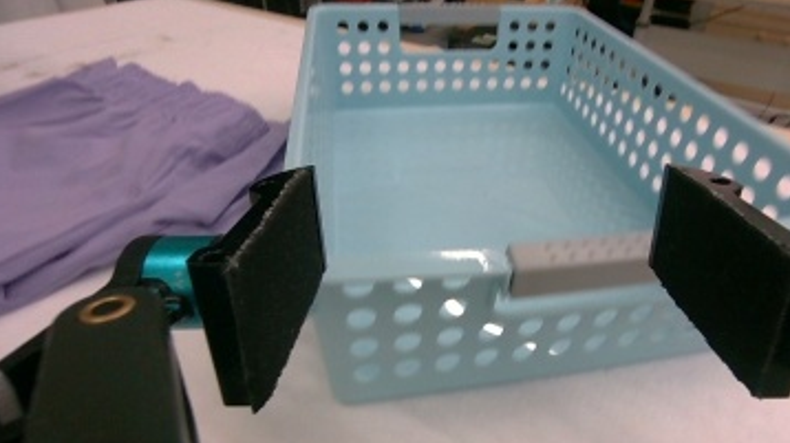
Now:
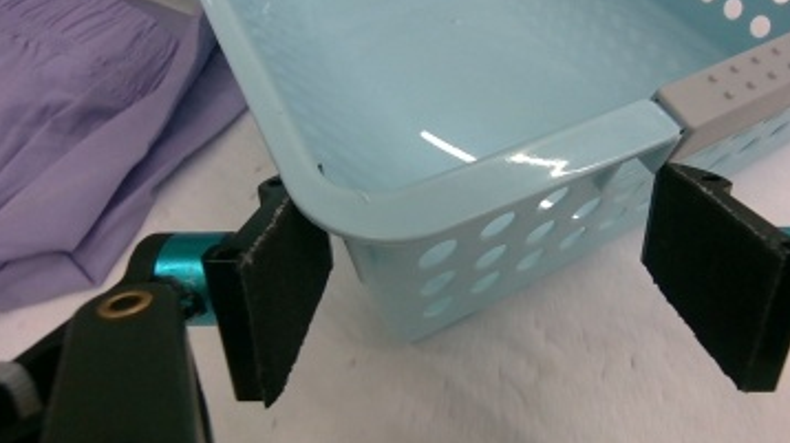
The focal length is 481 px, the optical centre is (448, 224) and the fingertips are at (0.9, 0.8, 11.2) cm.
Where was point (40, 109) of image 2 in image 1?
[186, 149]
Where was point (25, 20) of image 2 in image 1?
[165, 108]
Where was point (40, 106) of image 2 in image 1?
[187, 147]
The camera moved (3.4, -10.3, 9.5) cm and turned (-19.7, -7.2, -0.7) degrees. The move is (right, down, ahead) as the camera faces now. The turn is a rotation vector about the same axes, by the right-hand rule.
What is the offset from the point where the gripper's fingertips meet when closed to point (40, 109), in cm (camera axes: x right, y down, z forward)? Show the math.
Same point in image 1: (186, 149)
Lens distortion: small
Without the rotation = (186, 149) rotated by (19.7, 7.2, 0.7) degrees = (236, -30)
Shift in x = 236 - 40 = 196 px
Pixels from centre = 236 - 448 = -212 px
Depth = (focal length · move right - pixels from centre · move ahead) / shift = (481 · 3.4 - (-212) · 9.5) / 196 = (1635.4 - (-2014)) / 196 = 3649.4 / 196 = 18.6 cm
Right of the camera = (x - centre x) · depth / focal length = (40 - 448) · 18.6 / 481 = -15.8 cm
Down from the camera = (y - centre y) · depth / focal length = (109 - 224) · 18.6 / 481 = -4.4 cm
From the fingertips = (right, down, depth) - fingertips = (-15.8, -4.4, 18.6) - (0.9, 0.8, 11.2) = (-16.7, -5.2, 7.4) cm
Would closing now pinch that exact spot? no
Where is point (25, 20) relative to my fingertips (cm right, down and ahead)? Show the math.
Same point in image 1: (165, 108)
Lens distortion: small
Without the rotation = (165, 108) rotated by (19.7, 7.2, 0.7) degrees = (208, -79)
Shift in x = 208 - 25 = 183 px
Pixels from centre = 208 - 448 = -240 px
Depth = (focal length · move right - pixels from centre · move ahead) / shift = (481 · 3.4 - (-240) · 9.5) / 183 = (1635.4 - (-2280)) / 183 = 3915.4 / 183 = 21.4 cm
Right of the camera ≈ -19.0 cm
Down from the camera ≈ -9.1 cm
From the fingertips = (right, down, depth) - fingertips = (-19.0, -9.1, 21.4) - (0.9, 0.8, 11.2) = (-19.9, -9.9, 10.2) cm
Would closing now pinch that exact spot? no
